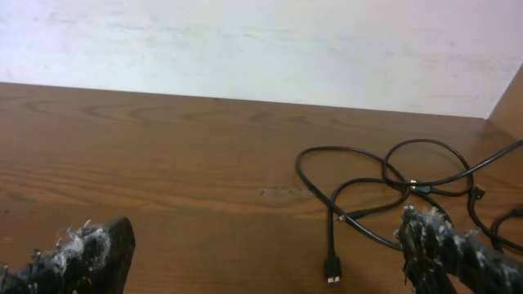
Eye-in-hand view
1. Determine the axial distance between the fingertips and the small black plug at (333, 264).
(A) 7.5 cm
(B) 12.5 cm
B
2. My fingers vs the small black plug at (333, 264): how far apart, left to right?
(A) 7.5 cm left
(B) 7.5 cm right
B
3. Where does the small black plug at (333, 264) lie vertically with respect to the gripper's line of approach, according to the wrist camera?
(A) 15.2 cm up
(B) 15.2 cm down
B
